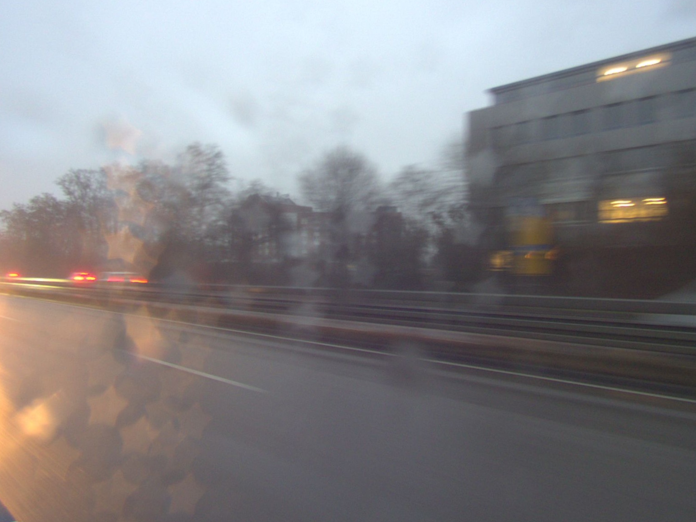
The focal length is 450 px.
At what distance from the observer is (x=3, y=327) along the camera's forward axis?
12.1 meters

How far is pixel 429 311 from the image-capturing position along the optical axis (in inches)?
402

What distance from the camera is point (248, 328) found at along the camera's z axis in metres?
12.4

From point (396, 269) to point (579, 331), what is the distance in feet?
81.2

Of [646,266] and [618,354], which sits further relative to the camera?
[646,266]

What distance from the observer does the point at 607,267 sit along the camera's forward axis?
26.2 metres

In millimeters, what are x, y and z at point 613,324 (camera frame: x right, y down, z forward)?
(4493, 1041, 7875)

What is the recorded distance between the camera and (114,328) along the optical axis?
39.9ft

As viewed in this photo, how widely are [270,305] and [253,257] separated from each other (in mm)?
29375

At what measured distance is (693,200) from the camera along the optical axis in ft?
71.9

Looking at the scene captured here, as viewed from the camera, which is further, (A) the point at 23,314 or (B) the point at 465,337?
(A) the point at 23,314

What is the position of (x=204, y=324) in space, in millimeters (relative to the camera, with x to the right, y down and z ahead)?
(-4380, 1873, 13721)

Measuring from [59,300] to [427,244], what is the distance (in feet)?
71.1

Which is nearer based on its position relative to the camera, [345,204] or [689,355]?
[689,355]

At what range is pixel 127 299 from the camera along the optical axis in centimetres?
1897

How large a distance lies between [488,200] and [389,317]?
2213cm

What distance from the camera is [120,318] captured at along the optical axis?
1548cm

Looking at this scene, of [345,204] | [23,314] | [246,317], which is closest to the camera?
[246,317]

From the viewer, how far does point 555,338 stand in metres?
7.70

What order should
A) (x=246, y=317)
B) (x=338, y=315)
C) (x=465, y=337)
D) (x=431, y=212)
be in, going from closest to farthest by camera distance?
(x=465, y=337)
(x=338, y=315)
(x=246, y=317)
(x=431, y=212)

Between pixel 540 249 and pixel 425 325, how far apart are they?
1738cm

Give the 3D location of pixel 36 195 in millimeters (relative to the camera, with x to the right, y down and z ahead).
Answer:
(-2502, -510, 3560)

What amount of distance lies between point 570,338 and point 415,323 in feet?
9.63
